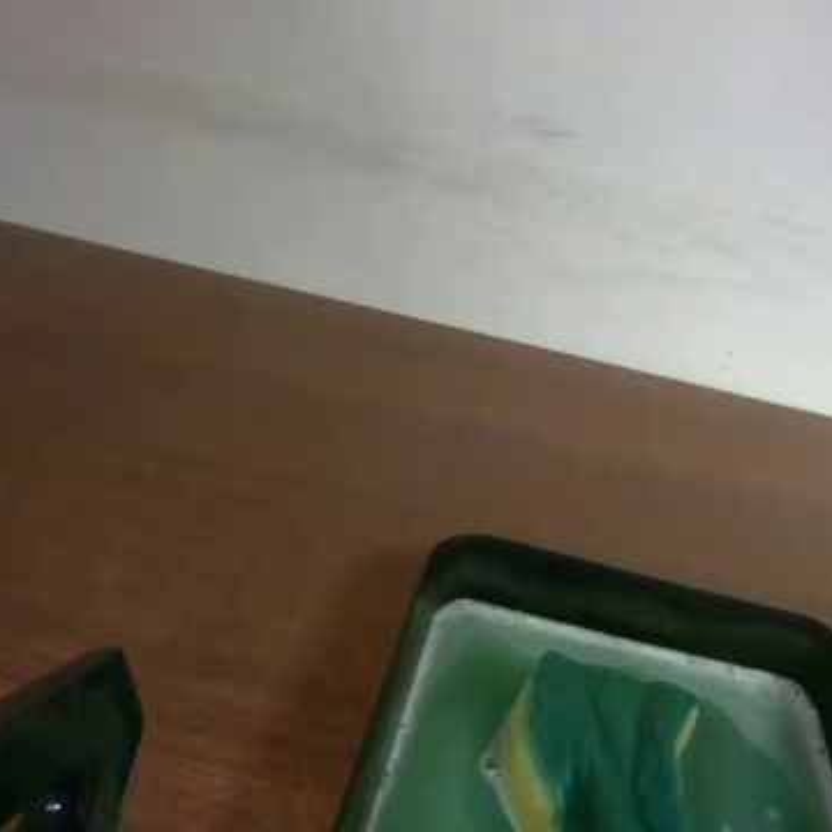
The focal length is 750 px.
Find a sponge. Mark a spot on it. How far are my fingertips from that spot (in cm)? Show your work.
Where the fingertips would meet: pixel (507, 683), depth ~ 9.5 cm
Sponge: pixel (595, 729), depth ~ 26.7 cm
Ahead = object depth - fingertip depth = 26.7 - 9.5 = 17.2 cm
Right of the fingertips ~ 2.9 cm
Down from the fingertips ~ 7.7 cm
Total distance = sqrt(ahead**2 + right**2 + down**2) = sqrt(17.2**2 + 2.9**2 + 7.7**2) = 19.1 cm
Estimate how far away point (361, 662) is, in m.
0.31
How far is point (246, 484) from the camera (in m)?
0.40
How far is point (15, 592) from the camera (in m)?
0.31
